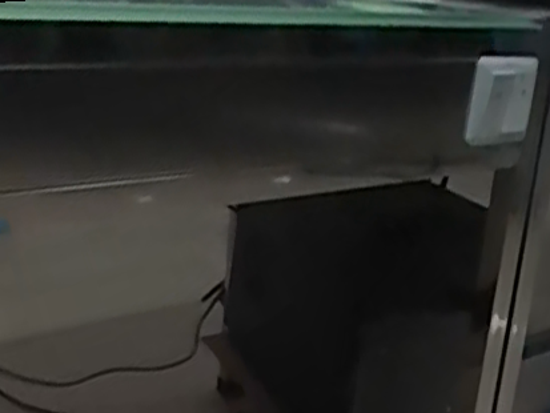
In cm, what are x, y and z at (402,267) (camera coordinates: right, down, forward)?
(16.3, 7.7, 98.8)

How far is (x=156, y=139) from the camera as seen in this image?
1.09 metres

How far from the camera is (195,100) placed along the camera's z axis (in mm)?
1058

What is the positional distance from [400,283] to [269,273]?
0.36 m

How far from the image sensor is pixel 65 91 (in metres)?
0.75

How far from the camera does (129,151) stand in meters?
1.08

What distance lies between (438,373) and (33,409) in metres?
0.68

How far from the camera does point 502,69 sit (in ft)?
2.54

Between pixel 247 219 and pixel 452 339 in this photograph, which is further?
pixel 247 219

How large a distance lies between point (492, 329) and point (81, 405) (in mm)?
784

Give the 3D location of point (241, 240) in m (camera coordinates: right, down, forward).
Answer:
(-0.059, 0.060, 1.378)

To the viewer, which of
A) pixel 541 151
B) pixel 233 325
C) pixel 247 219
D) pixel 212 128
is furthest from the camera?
pixel 233 325

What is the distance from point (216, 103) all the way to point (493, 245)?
43.9 centimetres

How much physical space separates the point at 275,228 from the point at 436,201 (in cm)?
33.3

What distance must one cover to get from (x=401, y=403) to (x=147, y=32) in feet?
2.05

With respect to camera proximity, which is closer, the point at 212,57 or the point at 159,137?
the point at 212,57

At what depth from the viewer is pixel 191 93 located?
1.02m

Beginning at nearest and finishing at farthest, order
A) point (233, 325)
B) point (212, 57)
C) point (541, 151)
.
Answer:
point (541, 151)
point (212, 57)
point (233, 325)

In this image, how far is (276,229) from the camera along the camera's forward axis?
3.930ft

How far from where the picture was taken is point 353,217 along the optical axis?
1.02 metres

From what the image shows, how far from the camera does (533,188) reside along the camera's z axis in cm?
87.4

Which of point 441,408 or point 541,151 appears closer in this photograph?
point 541,151

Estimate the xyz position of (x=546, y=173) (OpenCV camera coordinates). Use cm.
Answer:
(30.2, -3.6, 86.1)
